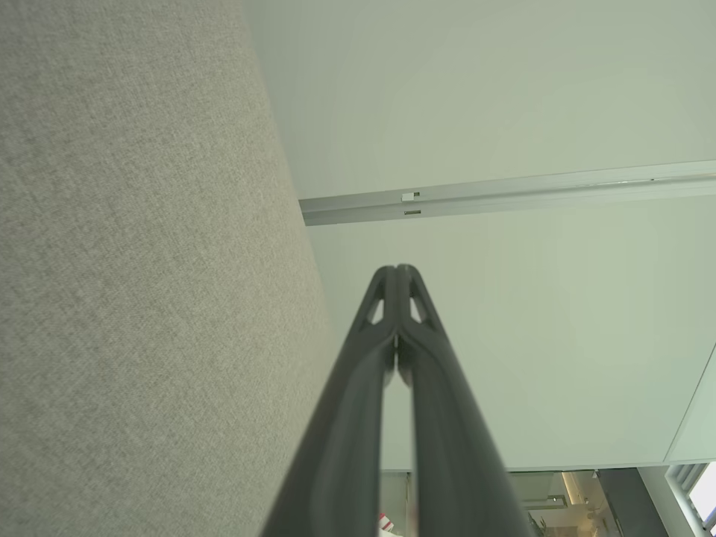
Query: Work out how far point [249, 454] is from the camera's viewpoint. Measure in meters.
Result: 0.278
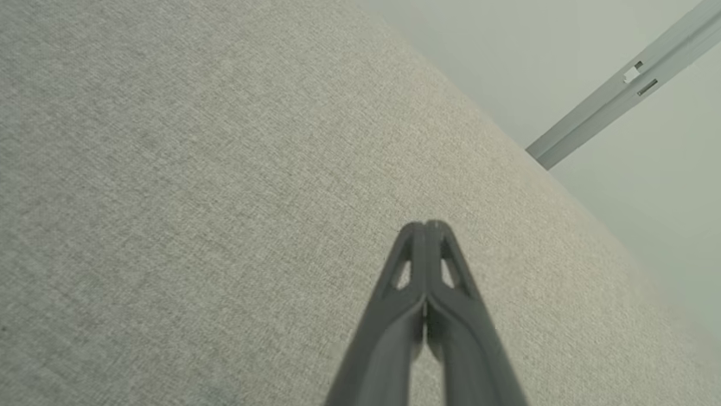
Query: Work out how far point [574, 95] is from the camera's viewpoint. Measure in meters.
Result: 0.689
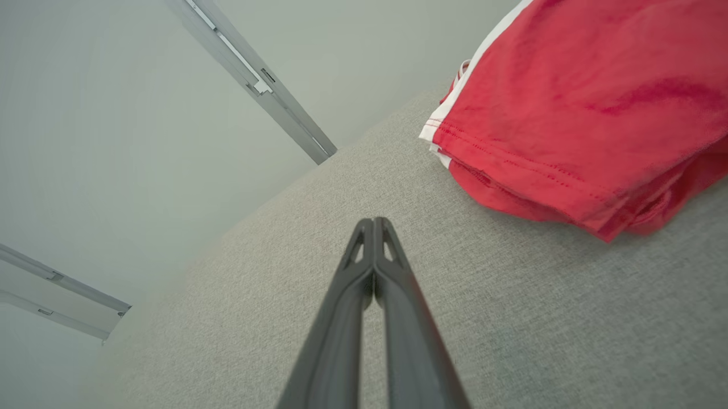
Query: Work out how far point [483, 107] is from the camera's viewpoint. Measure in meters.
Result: 0.191
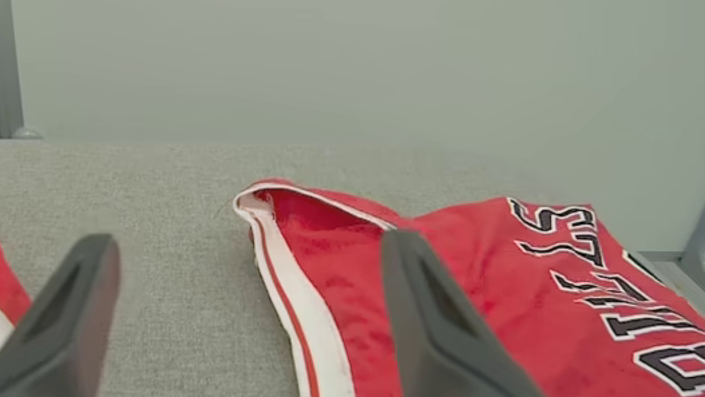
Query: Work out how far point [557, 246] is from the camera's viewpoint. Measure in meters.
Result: 0.371
